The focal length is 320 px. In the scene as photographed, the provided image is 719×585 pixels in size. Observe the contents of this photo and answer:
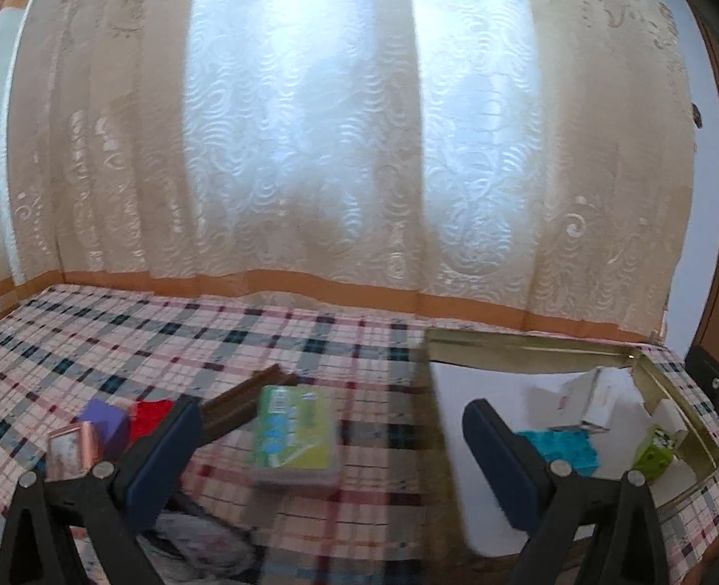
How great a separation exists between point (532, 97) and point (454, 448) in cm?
34.5

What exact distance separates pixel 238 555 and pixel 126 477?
3.25 inches

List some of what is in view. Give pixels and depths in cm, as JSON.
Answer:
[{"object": "green box", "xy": [297, 434], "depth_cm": 17.2}, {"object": "tray", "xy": [536, 354], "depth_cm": 26.9}]

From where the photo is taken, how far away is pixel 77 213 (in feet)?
1.066

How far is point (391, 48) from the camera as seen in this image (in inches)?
9.52

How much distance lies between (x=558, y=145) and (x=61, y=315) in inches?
27.19

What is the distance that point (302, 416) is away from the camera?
0.186 m

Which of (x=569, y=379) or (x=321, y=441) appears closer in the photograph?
(x=321, y=441)

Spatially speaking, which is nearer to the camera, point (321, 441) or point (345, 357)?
point (321, 441)

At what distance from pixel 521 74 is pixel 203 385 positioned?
0.437 meters

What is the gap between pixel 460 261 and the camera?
35.4 cm

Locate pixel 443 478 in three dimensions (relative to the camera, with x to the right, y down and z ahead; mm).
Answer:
(44, 92, 134)

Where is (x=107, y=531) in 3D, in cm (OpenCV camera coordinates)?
(-5.0, 4.8, 3.3)

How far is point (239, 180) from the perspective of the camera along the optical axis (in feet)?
1.079

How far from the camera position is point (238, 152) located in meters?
0.314

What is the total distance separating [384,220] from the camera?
33.2cm

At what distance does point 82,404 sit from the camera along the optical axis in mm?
174
